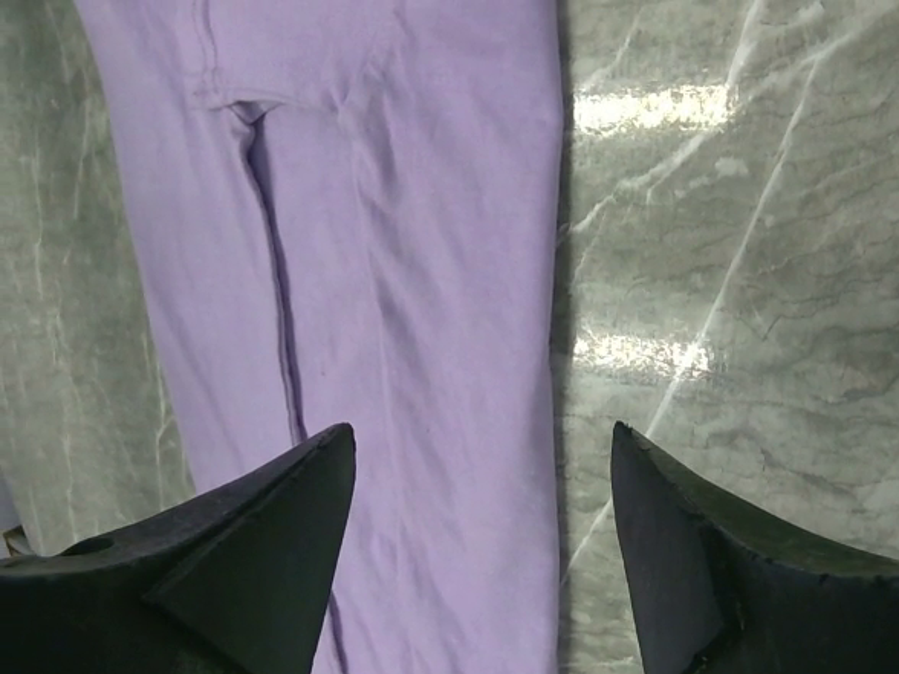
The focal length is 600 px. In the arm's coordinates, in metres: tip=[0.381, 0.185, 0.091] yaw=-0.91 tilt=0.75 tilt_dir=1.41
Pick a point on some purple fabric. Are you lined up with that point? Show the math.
Purple fabric: pixel (338, 164)
Spot straight below the gripper: (606, 353)
Offset right in the picture ≈ -0.117 m
Offset up in the picture ≈ 0.062 m
Picture right, in the arm's axes = (cos(yaw), sin(yaw)) = (cos(-0.91), sin(-0.91)) = (0.614, -0.790)
Picture up, in the arm's axes = (-sin(yaw), cos(yaw)) = (0.790, 0.614)
Move = offset right × picture right + offset up × picture up = -0.117 × (0.614, -0.790) + 0.062 × (0.790, 0.614) = (-0.023, 0.130) m
Target = tip + move = (0.381, 0.185) + (-0.023, 0.130) = (0.358, 0.315) m
Distance to move = √((-0.023)² + 0.130²) = 0.132 m
Lined up (within 0.02 m)? 0.132 ≥ 0.02, so no
